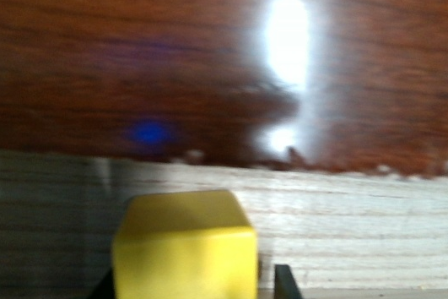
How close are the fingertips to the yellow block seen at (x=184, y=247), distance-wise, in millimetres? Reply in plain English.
From the fingertips, the distance to the yellow block seen at (x=184, y=247) comes to 64 millimetres.

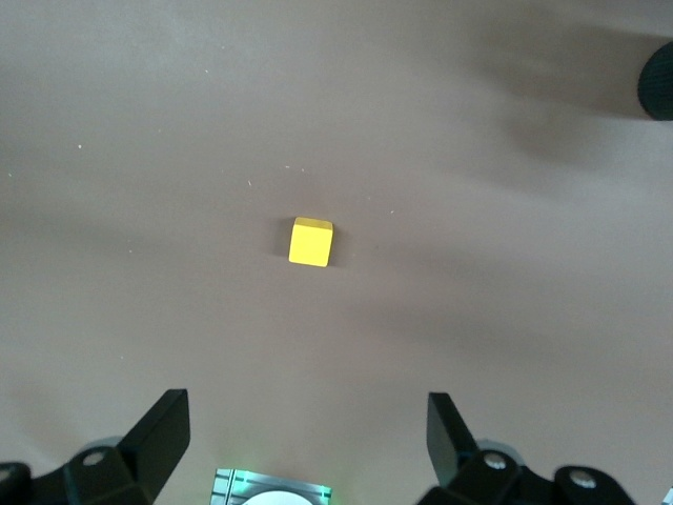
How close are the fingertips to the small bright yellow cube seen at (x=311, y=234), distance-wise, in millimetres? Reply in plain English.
From the fingertips, the distance to the small bright yellow cube seen at (x=311, y=234) comes to 355 millimetres.

